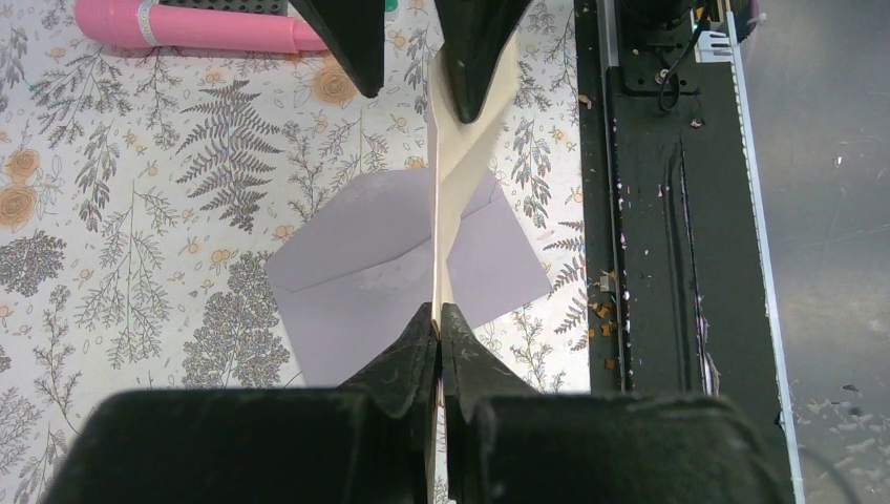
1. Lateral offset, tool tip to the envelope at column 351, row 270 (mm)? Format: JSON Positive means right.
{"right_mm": -81}
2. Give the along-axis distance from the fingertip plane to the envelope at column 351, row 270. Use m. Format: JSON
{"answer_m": 0.161}
